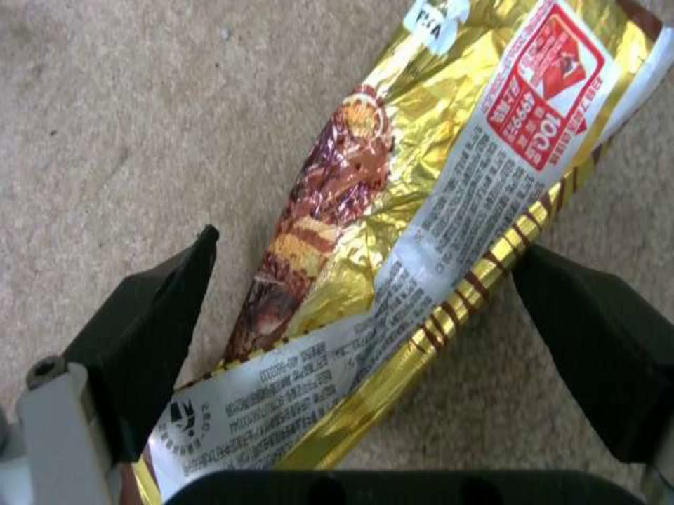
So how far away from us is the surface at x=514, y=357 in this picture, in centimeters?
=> 11.6 cm
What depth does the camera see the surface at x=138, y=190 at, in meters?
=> 0.149 m
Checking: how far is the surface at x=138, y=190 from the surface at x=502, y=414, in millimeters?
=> 159 mm
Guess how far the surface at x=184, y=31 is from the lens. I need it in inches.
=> 6.3 in
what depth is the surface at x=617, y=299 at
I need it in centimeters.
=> 8.2 cm
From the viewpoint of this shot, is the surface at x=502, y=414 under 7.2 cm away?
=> no
